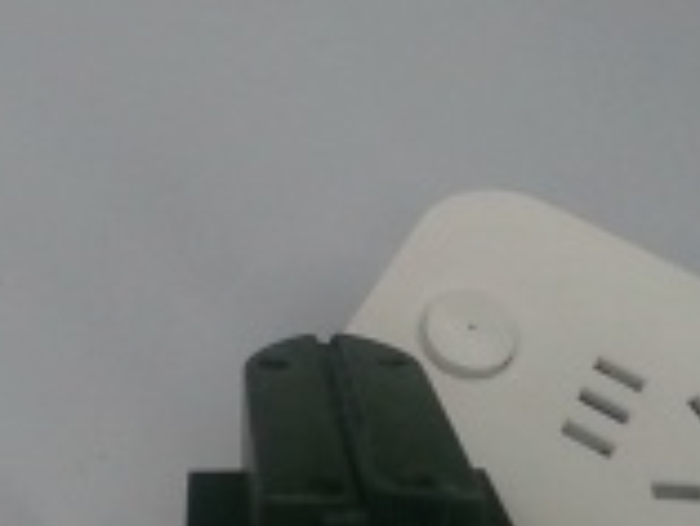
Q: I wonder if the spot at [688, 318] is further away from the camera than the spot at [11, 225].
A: No.
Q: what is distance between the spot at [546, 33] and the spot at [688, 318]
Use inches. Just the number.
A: 4.2
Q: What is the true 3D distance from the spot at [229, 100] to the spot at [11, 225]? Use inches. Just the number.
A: 2.3
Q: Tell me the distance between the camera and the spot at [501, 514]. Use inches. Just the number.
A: 3.3
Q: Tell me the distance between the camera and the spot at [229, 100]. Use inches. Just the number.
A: 8.6
